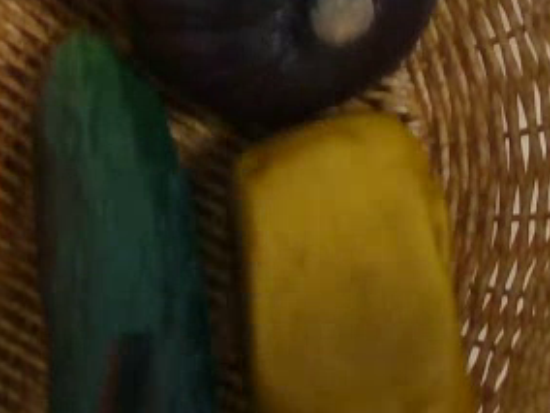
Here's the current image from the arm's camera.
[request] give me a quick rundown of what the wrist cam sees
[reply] A dim, blurry close-up of a woven wicker surface, probably a basket. There's a long dark green item that looks like a cucumber or zucchini, a blocky yellow item, and a dark rounded one cut off by the frame.
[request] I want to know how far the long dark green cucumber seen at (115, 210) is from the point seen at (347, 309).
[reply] 5.8 cm
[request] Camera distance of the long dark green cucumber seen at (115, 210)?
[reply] 27.0 cm
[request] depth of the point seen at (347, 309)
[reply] 27.0 cm
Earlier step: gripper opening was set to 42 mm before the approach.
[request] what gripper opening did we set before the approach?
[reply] 42 mm
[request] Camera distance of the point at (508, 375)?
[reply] 28.4 cm
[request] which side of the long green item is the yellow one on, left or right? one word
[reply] Right
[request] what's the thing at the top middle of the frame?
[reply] A dark purplish-black rounded object with a pale round spot, possibly an eggplant.
